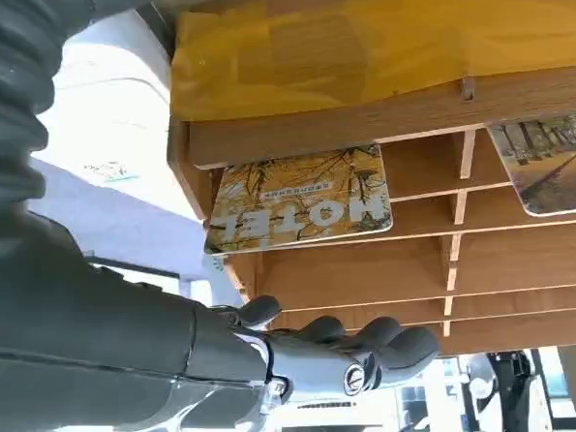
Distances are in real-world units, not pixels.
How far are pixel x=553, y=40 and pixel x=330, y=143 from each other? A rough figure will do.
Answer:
8 cm
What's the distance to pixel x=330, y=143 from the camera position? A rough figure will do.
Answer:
13 cm
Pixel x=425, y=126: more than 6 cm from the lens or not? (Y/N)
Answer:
Y
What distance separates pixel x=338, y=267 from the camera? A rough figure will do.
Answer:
22 cm
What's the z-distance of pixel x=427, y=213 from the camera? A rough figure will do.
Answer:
17 cm
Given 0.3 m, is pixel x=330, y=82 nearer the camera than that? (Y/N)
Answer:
Y
